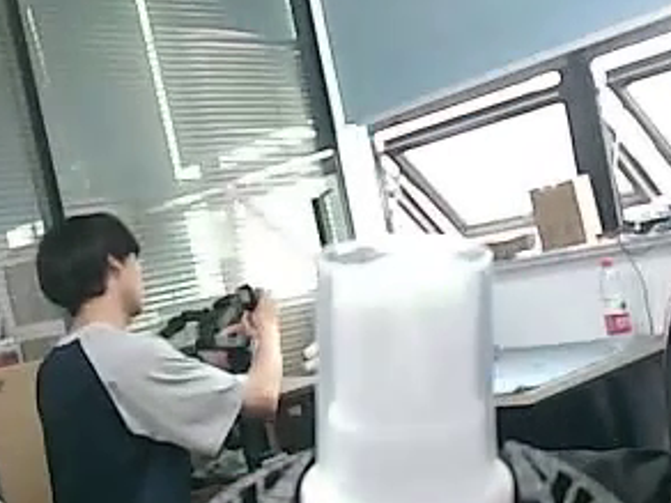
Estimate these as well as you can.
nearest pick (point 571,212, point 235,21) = point 571,212
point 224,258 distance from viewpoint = 3.70 m
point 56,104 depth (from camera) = 3.47 m
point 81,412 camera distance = 2.07 m
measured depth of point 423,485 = 0.12 m
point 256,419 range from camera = 2.14 m
